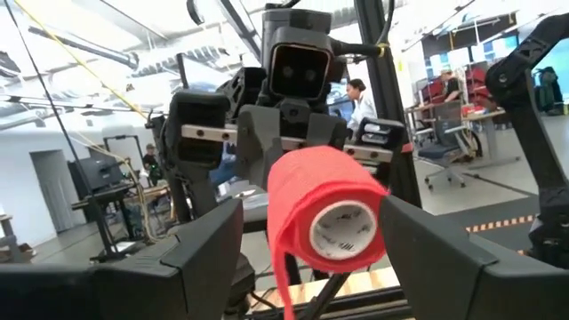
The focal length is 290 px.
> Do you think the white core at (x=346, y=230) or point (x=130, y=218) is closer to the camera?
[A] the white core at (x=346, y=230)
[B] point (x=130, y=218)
A
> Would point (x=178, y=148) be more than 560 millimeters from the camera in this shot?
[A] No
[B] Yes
A
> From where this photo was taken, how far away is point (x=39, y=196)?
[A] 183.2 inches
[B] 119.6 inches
A
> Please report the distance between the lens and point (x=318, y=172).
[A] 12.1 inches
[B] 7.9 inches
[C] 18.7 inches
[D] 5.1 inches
D
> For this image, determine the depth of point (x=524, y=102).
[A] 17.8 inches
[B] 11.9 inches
A
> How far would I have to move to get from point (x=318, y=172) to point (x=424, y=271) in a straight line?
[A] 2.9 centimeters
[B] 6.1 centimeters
B
